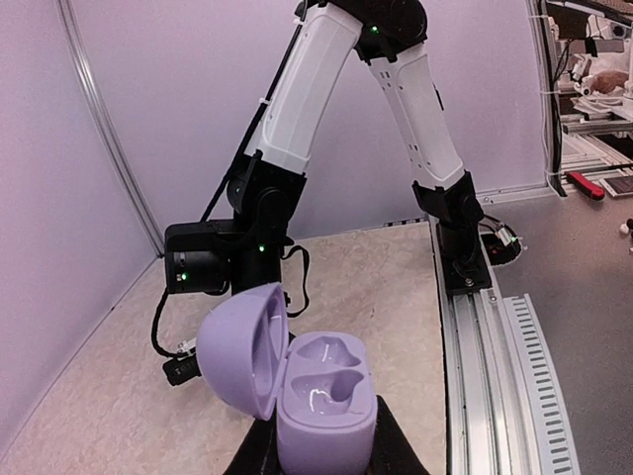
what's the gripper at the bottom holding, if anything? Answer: an open light purple earbud case
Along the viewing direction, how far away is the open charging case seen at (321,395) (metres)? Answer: Depth: 0.075 m.
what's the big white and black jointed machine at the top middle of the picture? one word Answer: robot
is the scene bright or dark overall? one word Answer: bright
